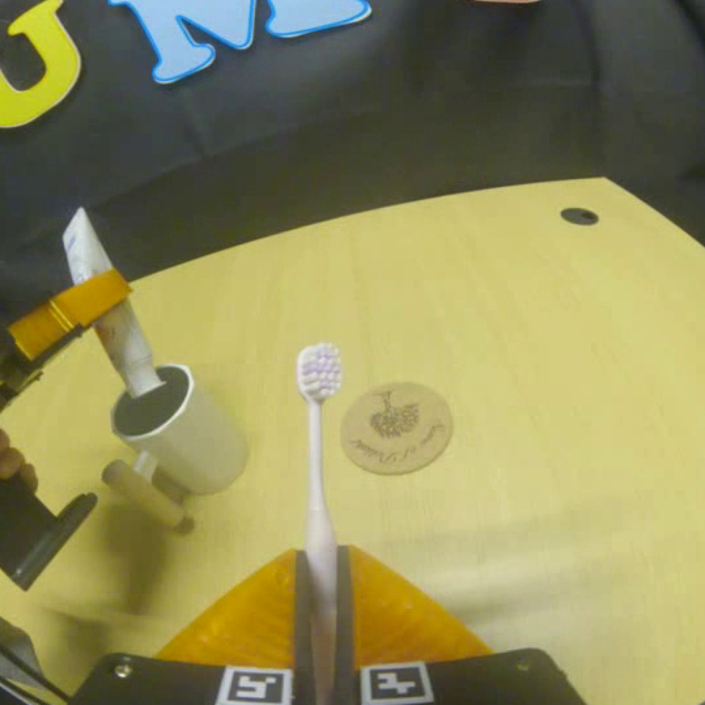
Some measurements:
Does moving the white toothbrush seen at (x=315, y=362) a short way to the left in the image take it farther from the toothpaste tube seen at (x=118, y=330)? Format: JSON
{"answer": "no"}

In a horizontally flipped copy of this photo, is the white toothbrush seen at (x=315, y=362) to the right or left of the toothpaste tube seen at (x=118, y=330)? Format: JSON
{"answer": "left"}

